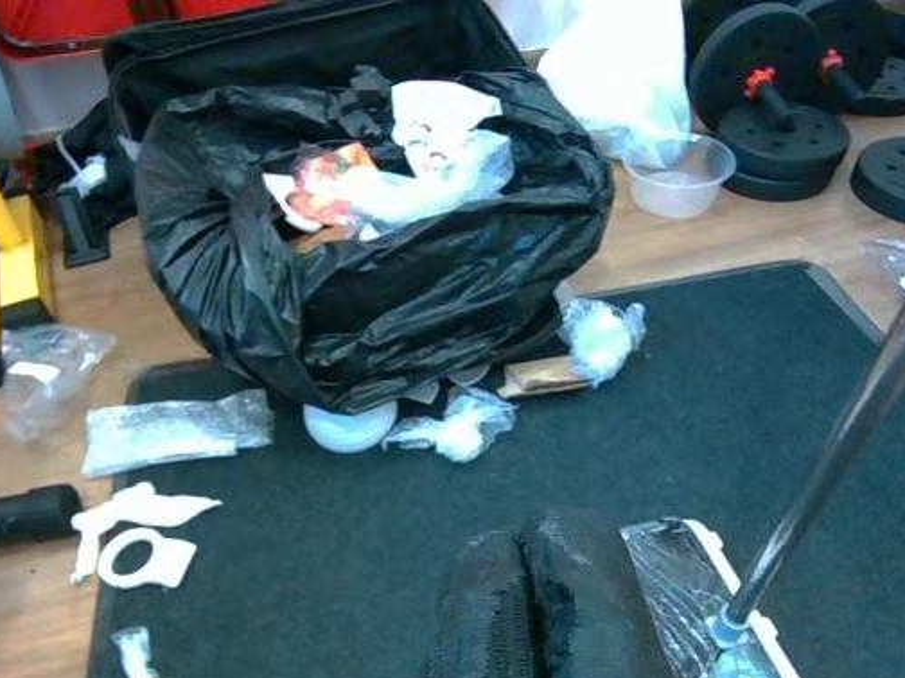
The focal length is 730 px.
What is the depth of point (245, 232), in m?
0.70
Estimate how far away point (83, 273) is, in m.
1.06
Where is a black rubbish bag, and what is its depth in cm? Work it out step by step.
Position in the image: (347, 323)
Edge pixels: (149, 266), (607, 211)
Size in pixels = √((607 - 149)² + (266 - 211)²) = 461 px
Real size ≈ 47.8 cm
Depth = focal length · real size / size in pixels = 730 · 47.8 / 461 = 75.7 cm
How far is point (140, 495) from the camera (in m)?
0.77
